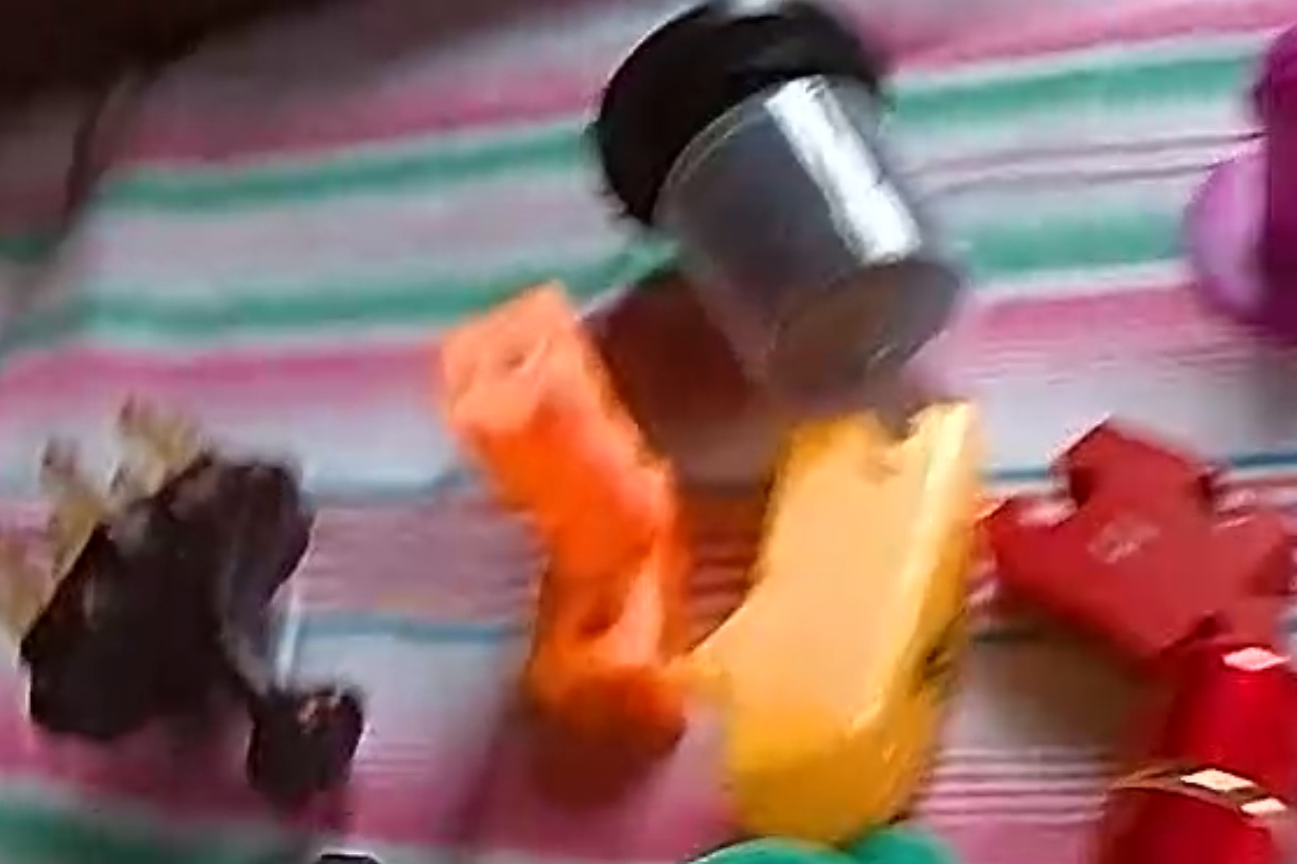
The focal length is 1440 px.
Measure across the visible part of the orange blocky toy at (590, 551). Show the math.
Actual size ~ 7.2 cm
Opposite edges: (516, 298), (649, 752)
Size in the image = sqrt((649 - 516)**2 + (752 - 298)**2) = 473 px
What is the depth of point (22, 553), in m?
0.206
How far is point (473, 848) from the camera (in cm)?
21.2
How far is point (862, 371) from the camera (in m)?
0.236
